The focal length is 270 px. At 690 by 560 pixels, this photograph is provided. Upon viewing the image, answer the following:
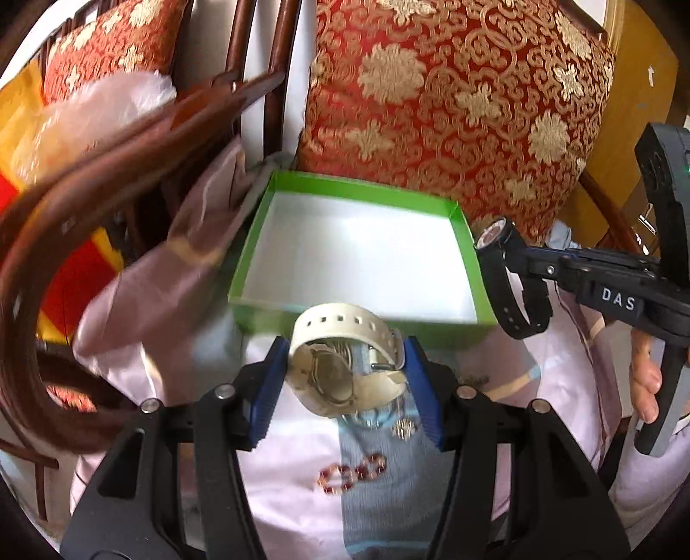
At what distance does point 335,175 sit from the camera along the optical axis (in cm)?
35.2

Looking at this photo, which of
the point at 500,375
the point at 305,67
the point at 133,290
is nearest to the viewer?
the point at 133,290

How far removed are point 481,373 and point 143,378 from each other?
1.164 ft

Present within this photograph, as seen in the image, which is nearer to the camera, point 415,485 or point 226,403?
point 226,403

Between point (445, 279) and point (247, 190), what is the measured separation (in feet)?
0.942

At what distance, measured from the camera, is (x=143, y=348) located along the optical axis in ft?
0.506

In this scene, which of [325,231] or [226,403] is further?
[325,231]

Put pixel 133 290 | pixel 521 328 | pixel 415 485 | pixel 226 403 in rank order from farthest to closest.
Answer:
pixel 415 485 > pixel 133 290 > pixel 521 328 > pixel 226 403

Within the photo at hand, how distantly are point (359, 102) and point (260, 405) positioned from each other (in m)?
0.311

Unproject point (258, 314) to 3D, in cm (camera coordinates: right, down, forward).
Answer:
(-7.9, 3.8, 23.3)

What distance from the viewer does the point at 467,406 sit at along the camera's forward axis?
0.214 feet

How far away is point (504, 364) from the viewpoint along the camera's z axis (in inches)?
11.28

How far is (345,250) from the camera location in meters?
0.364

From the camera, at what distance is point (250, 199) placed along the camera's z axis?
10.95 inches

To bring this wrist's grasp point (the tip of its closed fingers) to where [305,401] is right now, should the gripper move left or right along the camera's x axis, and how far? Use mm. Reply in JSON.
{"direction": "left", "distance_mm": 19}

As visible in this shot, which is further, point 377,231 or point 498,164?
point 377,231

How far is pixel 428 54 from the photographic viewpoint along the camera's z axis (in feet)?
0.657

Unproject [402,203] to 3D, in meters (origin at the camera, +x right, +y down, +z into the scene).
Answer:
(0.084, -0.102, 0.370)

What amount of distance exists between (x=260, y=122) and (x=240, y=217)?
289 millimetres

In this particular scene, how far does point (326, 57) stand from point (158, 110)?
0.691 ft

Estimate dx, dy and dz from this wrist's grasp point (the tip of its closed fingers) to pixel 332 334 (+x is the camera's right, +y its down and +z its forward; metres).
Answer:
(-0.005, -0.011, -0.027)

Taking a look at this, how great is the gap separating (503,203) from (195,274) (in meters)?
0.398

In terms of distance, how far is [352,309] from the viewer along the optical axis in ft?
0.371

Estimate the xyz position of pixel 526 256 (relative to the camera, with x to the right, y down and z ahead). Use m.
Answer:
(0.120, -0.011, 0.144)

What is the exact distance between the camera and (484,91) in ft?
0.712

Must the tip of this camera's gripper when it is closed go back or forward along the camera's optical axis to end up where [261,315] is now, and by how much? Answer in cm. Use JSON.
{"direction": "forward", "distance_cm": 10.4}

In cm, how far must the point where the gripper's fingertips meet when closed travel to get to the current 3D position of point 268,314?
12.3
